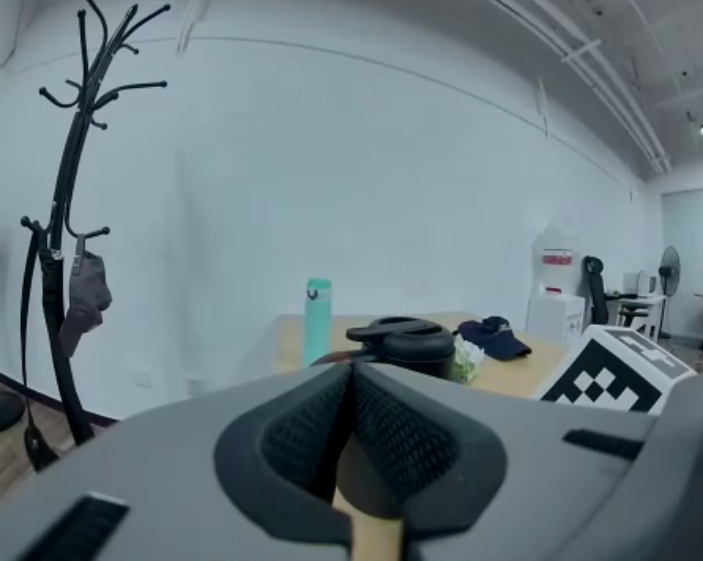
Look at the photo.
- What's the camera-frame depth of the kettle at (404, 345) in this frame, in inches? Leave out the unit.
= 8.4
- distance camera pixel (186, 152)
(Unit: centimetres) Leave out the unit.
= 87.8
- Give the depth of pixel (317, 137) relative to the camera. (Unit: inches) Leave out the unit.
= 41.1
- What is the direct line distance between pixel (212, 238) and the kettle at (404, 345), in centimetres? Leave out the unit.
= 104.0
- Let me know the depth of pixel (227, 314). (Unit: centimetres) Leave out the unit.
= 103.3
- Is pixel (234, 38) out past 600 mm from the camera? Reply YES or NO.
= YES
